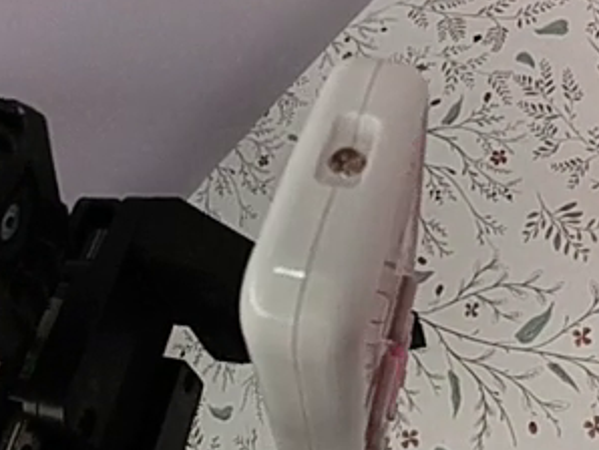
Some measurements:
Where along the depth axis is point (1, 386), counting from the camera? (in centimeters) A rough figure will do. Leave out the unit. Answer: 16
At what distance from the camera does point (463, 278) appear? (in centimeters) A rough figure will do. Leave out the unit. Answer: 50
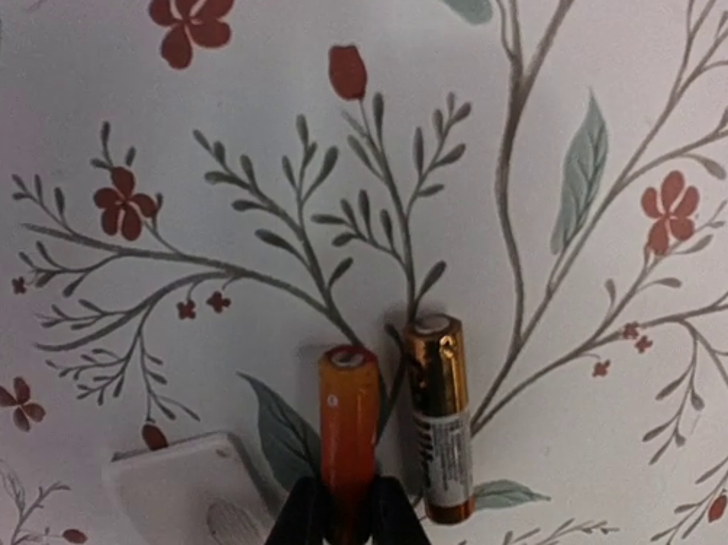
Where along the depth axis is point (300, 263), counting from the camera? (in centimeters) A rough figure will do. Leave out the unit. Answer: 9
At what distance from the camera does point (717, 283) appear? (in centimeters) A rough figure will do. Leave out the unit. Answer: 9
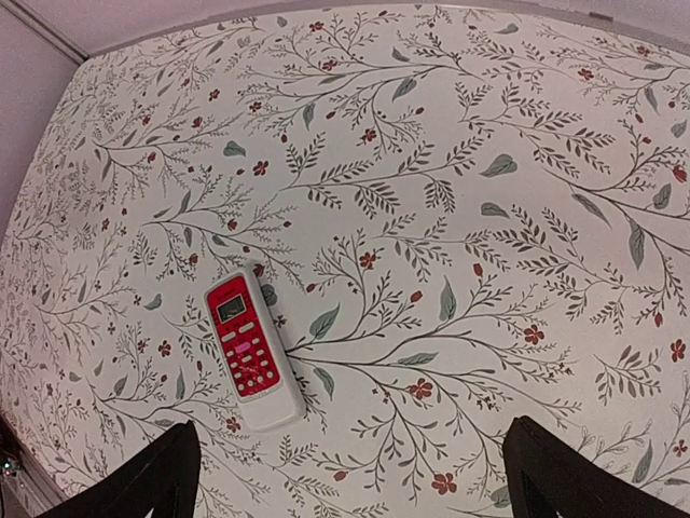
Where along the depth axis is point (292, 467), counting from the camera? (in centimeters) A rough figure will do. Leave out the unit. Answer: 26
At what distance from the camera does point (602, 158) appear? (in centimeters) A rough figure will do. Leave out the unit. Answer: 25
